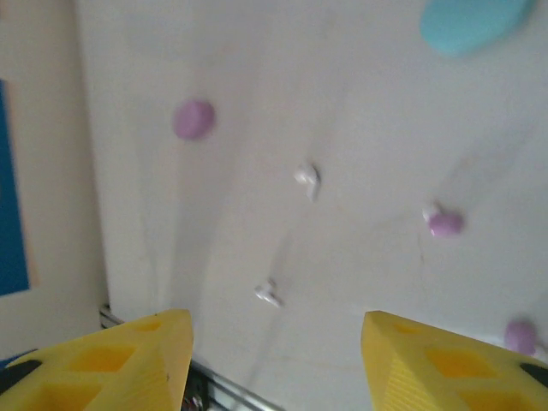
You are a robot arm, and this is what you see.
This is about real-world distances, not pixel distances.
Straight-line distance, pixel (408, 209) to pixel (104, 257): 65.9 centimeters.
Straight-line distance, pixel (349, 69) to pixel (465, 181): 12.9 centimeters.
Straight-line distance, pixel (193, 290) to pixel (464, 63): 41.8 centimeters.
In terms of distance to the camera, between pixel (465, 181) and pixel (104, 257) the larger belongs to pixel (104, 257).
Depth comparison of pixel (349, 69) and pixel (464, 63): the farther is pixel (349, 69).
